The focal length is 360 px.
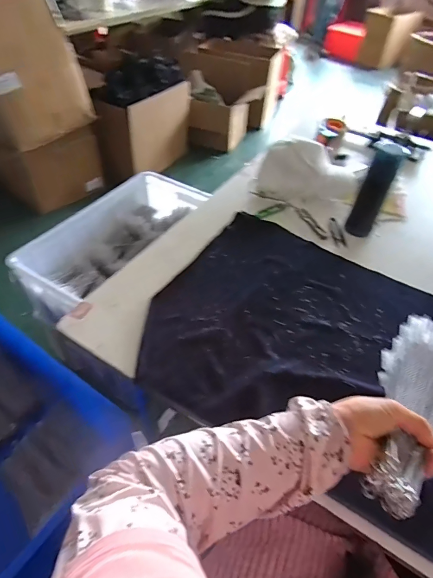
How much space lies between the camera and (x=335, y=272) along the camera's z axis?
756 millimetres

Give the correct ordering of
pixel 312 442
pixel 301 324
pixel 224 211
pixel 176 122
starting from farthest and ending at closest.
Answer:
1. pixel 176 122
2. pixel 224 211
3. pixel 301 324
4. pixel 312 442

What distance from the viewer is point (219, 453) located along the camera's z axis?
321 millimetres

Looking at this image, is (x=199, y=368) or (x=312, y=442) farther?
(x=199, y=368)

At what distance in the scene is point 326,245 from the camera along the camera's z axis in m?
0.817

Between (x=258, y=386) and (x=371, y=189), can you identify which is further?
(x=371, y=189)

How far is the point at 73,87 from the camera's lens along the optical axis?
1.614 m

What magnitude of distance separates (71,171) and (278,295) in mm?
1594

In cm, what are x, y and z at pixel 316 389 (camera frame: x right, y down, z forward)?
(15.6, 15.7, 56.6)

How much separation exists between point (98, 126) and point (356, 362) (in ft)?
5.712

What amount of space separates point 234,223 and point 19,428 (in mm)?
728

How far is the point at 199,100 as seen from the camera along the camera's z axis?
93.07 inches

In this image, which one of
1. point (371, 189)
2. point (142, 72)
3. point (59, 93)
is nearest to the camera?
point (371, 189)

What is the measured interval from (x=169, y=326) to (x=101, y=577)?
453 millimetres

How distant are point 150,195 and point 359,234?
2.730 feet

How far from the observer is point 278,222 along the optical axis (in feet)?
2.904

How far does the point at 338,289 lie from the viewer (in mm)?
724

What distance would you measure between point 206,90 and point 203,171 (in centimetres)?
60.0

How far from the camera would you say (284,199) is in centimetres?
91.4

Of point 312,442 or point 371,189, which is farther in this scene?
point 371,189

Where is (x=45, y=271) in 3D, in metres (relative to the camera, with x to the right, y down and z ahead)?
(-0.497, -0.052, 1.058)

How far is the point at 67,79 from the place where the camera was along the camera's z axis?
1.574 m

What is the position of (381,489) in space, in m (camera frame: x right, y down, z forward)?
(0.139, 0.168, 0.306)
